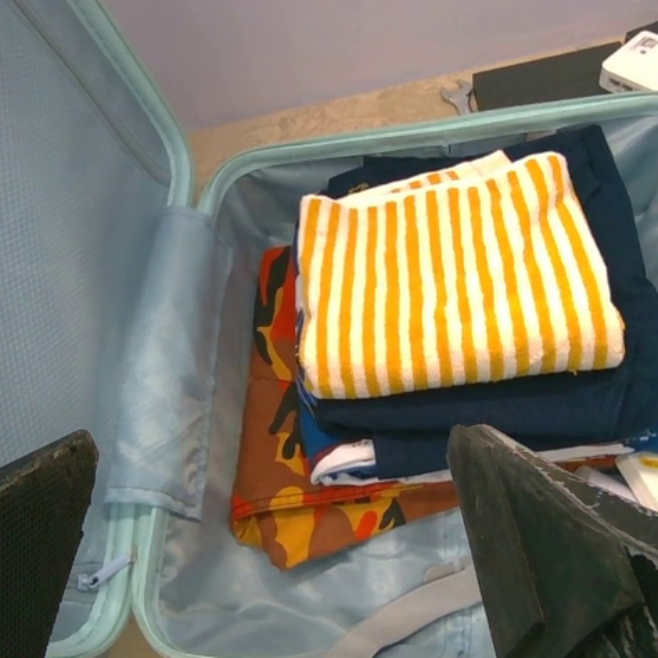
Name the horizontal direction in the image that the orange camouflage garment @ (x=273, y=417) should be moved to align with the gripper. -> right
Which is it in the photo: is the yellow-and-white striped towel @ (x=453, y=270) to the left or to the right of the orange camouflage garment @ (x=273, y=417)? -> right
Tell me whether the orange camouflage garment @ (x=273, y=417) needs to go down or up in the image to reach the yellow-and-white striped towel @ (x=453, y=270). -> up
